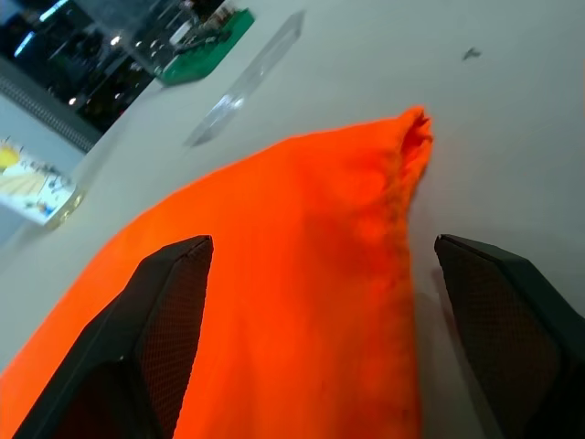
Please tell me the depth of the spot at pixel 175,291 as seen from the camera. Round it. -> Approximately 7 centimeters.
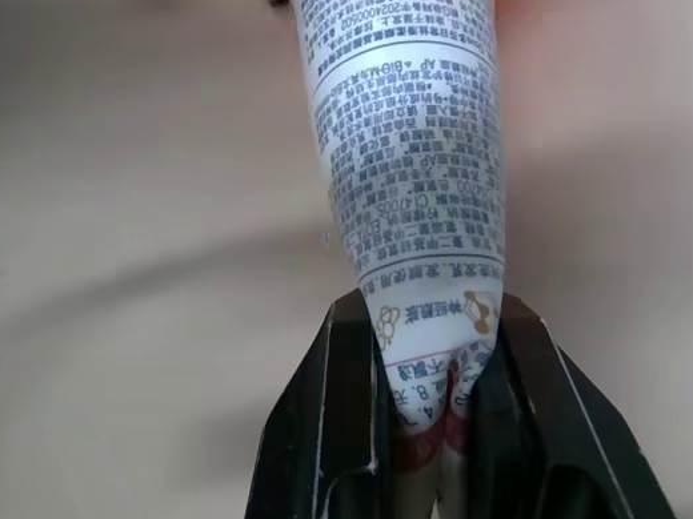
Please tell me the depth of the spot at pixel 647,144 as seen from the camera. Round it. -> Approximately 15 centimeters.
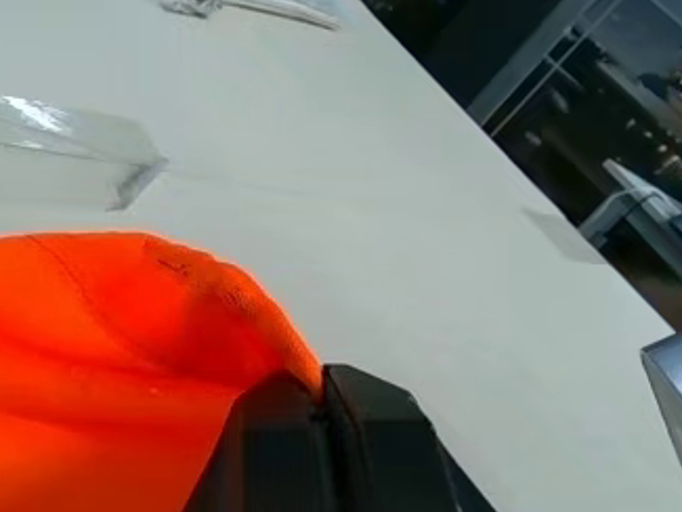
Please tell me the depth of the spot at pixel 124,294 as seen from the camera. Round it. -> Approximately 11 centimeters.
